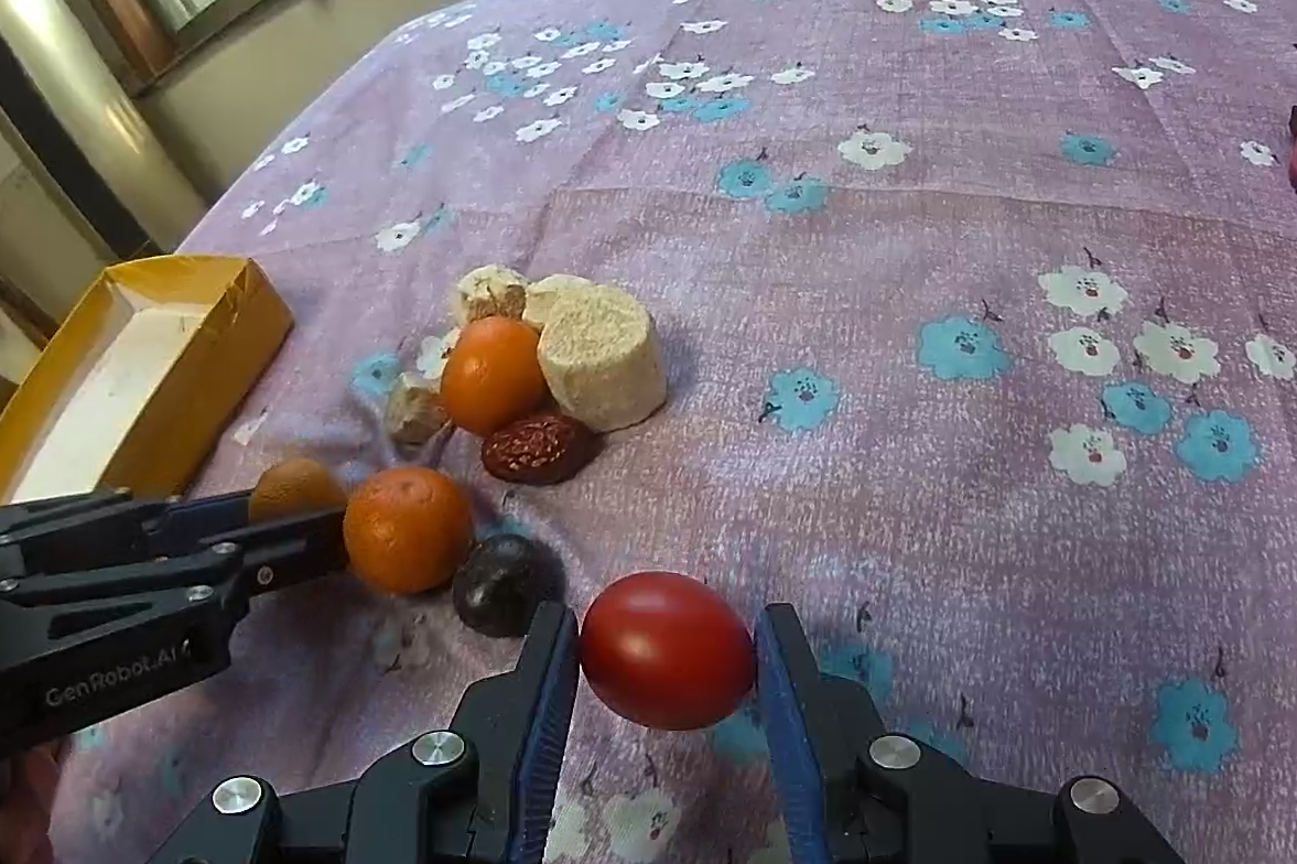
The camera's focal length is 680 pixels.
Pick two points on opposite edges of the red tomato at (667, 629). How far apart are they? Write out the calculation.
True size ≈ 2.9 cm
Edge pixels: (667, 571), (667, 731)
Apparent size = 731 − 571 = 160 px
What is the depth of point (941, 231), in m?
0.20
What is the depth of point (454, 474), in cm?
19.8
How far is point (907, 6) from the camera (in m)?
0.31
